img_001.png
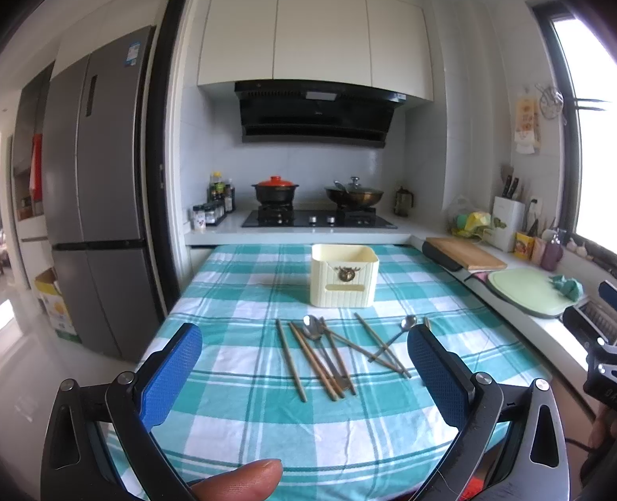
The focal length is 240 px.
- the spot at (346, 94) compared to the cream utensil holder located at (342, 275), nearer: cream utensil holder located at (342, 275)
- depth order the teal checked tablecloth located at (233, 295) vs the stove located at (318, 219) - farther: stove
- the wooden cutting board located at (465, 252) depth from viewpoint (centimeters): 77.4
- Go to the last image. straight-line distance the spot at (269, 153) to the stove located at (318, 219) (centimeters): 56.9
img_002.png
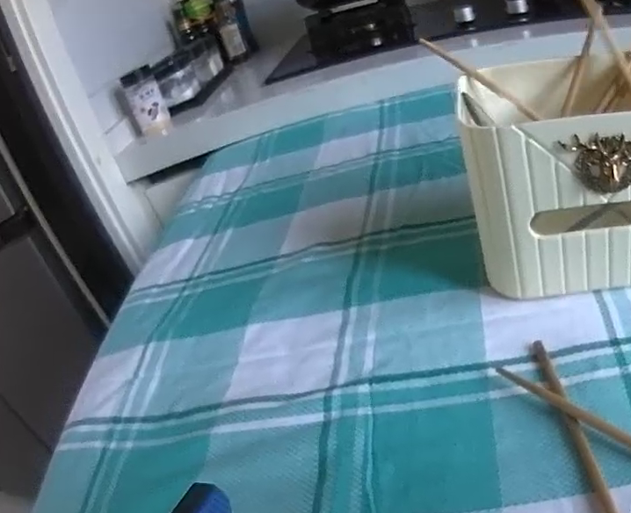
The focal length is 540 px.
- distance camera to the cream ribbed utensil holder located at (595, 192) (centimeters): 28.0
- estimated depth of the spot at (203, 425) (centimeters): 34.6
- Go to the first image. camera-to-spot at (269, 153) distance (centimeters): 143.0
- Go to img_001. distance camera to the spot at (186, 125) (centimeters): 89.4
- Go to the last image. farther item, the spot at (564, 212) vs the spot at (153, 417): spot at (153, 417)
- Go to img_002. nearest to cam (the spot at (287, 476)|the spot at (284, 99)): spot at (287, 476)
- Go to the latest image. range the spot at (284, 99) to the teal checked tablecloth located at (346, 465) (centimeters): 59.6
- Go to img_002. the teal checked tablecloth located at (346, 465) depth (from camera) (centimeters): 28.0
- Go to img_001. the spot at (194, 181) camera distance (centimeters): 107.3
